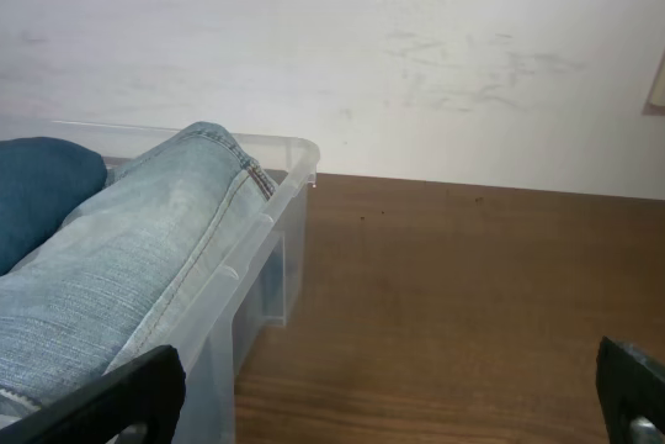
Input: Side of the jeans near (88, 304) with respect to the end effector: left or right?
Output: That's left.
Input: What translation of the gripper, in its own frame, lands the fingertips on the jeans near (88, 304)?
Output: The gripper should go 0.132 meters to the left, 0.040 meters down and 0.077 meters forward.
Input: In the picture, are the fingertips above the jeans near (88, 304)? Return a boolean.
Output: False.
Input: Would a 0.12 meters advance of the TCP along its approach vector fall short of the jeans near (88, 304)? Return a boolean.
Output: False
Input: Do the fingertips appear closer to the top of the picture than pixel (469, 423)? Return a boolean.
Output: True.
